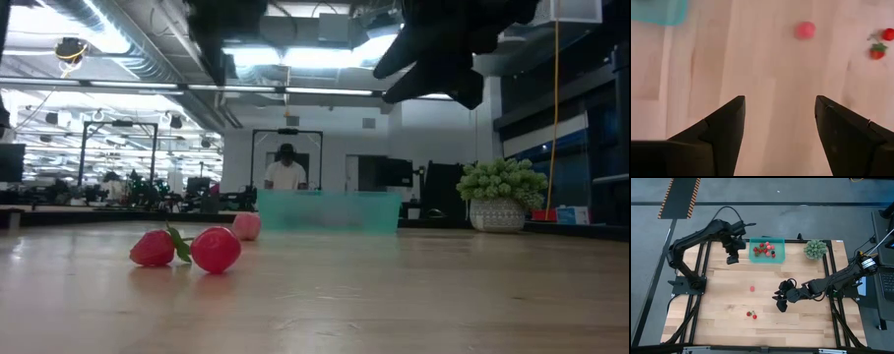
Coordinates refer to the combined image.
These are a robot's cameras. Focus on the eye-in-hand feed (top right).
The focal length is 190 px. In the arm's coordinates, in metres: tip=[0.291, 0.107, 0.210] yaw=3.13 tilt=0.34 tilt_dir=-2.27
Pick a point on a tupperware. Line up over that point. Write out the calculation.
Tupperware: pixel (660, 6)
Spot straight below the gripper: (741, 71)
Gap right in the image: about -0.118 m
Gap up in the image: about 0.101 m
Image right, in the arm's axes = (cos(yaw), sin(yaw)) = (cos(3.13), sin(3.13)) = (-1.000, 0.012)
Image up, in the arm's axes = (-sin(yaw), cos(yaw)) = (-0.012, -1.000)
Move = gap right * image right + gap up * image up = -0.118 * (-1.000, 0.012) + 0.101 * (-0.012, -1.000) = (0.117, -0.102) m
Goal = tip + move = (0.291, 0.107) + (0.117, -0.102) = (0.408, 0.005) m
Distance to move = sqrt(0.117^2 + (-0.102)^2) = 0.155 m
Lined up before moving (within 0.02 m)? 0.155 >= 0.02, so no
